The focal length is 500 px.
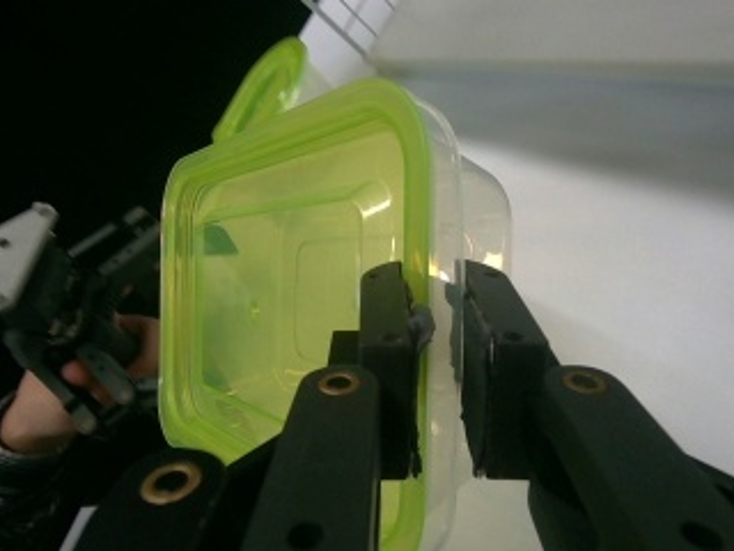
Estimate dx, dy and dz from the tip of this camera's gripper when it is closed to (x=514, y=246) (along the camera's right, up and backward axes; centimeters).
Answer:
(5.2, 1.9, -10.6)

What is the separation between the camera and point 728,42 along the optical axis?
0.537 ft

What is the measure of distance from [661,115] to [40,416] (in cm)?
39.1

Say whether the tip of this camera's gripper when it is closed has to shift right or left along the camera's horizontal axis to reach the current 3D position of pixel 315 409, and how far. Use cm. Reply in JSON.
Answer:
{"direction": "left", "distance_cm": 2.0}

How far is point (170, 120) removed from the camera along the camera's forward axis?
1.098m

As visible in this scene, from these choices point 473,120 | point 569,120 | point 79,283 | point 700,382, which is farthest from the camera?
point 79,283

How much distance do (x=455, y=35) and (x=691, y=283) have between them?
0.198 metres

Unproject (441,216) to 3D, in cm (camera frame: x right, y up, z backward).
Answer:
(1.6, 1.2, -10.4)

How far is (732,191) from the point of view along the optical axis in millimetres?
160

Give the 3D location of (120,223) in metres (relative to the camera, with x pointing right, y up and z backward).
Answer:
(-0.159, 0.033, -0.328)

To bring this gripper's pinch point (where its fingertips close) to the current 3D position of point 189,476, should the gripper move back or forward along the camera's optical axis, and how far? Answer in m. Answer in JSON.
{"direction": "back", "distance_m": 0.054}

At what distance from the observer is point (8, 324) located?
10.29 inches

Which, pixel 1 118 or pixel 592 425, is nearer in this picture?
pixel 592 425

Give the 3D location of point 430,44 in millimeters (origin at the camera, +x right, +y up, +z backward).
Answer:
(39, 141, -302)

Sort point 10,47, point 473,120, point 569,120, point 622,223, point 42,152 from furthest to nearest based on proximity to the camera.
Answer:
point 42,152 > point 10,47 > point 473,120 > point 569,120 > point 622,223

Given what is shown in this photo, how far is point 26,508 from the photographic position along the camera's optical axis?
1.217ft

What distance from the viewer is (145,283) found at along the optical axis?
0.321 m

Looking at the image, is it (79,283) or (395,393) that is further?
(79,283)

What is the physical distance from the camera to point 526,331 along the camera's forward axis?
7.8 centimetres

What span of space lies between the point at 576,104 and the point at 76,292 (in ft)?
0.955

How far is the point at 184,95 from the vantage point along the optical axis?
42.91 inches

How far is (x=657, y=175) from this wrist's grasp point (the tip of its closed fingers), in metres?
0.126

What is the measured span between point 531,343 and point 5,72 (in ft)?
3.829

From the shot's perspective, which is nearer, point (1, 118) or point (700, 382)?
point (700, 382)

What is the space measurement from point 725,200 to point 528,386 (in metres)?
0.134

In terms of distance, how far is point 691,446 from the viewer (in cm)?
14.2

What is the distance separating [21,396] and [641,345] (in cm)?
36.5
